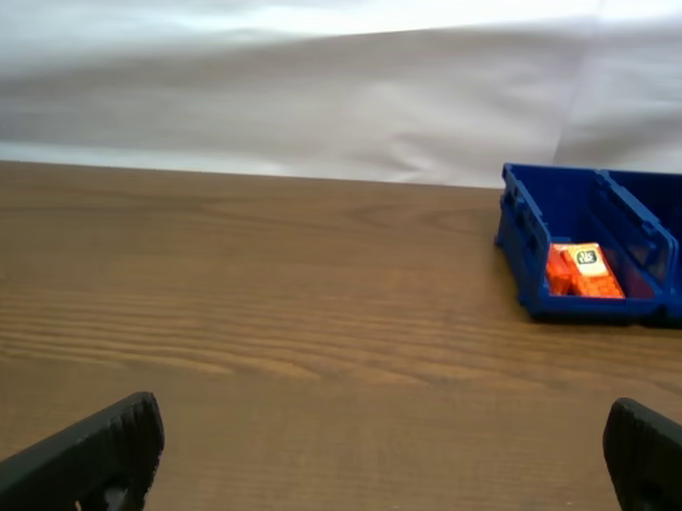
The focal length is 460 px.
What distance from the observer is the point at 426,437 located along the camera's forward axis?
282 mm

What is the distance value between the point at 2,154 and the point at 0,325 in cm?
39.0

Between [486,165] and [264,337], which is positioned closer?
[264,337]

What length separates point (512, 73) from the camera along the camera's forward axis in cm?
52.2

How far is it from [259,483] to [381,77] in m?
0.453

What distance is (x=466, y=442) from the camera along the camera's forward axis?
27.9cm

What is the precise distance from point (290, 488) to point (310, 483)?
0.011 m

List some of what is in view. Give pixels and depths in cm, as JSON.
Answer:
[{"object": "tray", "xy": [519, 242], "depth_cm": 40.2}]

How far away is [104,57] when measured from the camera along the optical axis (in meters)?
0.570

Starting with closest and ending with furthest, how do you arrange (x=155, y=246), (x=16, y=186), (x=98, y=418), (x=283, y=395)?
(x=98, y=418) → (x=283, y=395) → (x=155, y=246) → (x=16, y=186)

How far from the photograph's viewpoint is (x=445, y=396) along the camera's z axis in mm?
310

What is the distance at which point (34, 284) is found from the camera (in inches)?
16.49

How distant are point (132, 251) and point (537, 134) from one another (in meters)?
0.481

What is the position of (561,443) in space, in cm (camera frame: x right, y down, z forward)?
(13.8, 11.7, 27.6)

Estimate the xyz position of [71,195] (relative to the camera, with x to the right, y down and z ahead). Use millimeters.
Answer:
(-320, -72, 571)

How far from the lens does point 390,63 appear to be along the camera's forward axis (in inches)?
21.03

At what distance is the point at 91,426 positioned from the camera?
3.32 inches

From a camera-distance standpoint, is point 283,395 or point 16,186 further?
point 16,186
